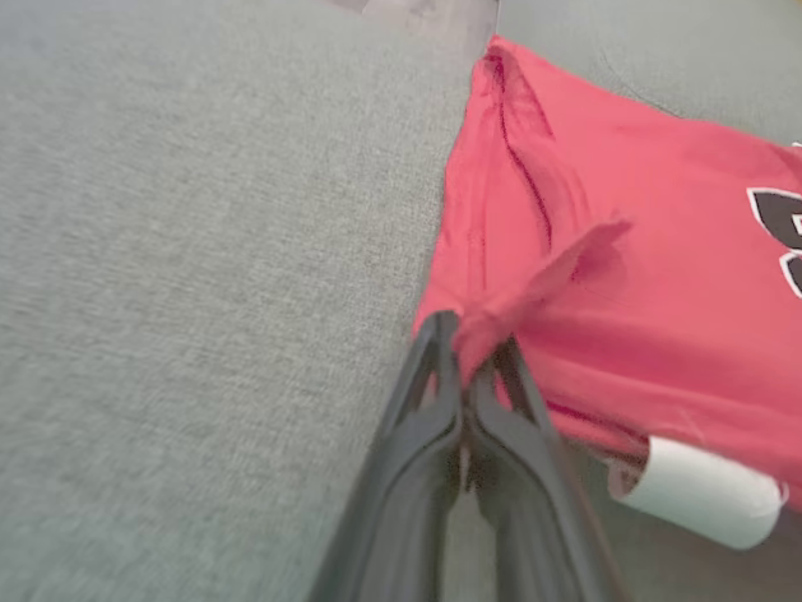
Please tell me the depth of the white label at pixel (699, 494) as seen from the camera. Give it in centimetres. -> 11.2
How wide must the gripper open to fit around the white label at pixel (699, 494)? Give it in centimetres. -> 1.5
